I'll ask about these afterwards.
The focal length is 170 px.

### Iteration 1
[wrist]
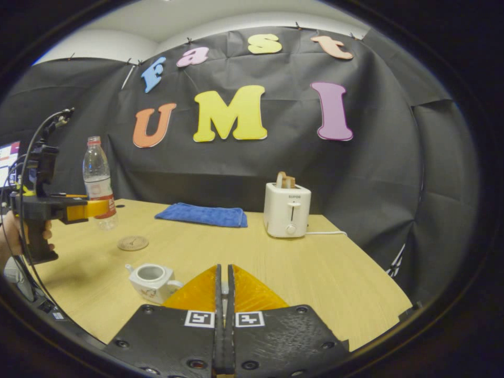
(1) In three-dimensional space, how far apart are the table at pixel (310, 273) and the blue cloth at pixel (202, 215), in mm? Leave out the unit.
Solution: 465
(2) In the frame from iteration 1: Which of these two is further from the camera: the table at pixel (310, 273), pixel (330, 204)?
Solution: pixel (330, 204)
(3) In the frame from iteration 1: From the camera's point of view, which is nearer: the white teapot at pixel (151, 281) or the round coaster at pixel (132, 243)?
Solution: white teapot

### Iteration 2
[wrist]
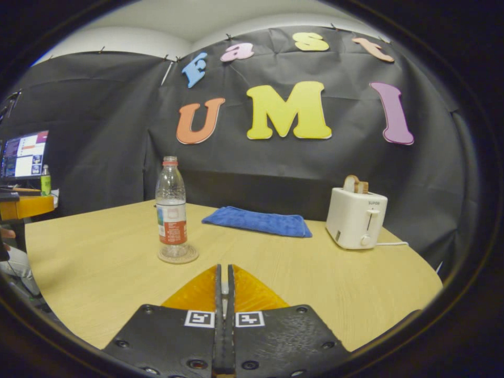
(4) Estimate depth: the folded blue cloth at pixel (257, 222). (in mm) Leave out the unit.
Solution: 542
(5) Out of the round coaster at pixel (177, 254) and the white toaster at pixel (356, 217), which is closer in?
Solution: round coaster
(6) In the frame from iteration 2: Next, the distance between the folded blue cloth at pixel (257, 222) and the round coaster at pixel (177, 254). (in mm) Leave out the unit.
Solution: 302
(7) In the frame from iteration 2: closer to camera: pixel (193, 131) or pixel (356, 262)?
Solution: pixel (356, 262)
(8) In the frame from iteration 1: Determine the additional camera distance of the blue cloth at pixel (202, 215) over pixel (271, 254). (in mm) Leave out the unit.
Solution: 234
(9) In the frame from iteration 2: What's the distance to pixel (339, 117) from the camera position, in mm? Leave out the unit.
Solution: 528
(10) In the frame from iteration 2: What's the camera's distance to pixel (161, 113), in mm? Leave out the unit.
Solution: 947
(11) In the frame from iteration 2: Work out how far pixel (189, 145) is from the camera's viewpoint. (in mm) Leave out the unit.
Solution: 841
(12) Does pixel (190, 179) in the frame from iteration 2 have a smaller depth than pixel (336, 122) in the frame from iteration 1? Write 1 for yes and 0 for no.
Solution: 0
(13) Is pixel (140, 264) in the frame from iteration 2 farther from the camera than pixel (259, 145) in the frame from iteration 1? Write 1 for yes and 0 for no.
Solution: 0
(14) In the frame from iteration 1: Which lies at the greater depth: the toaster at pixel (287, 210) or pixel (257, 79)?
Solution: pixel (257, 79)
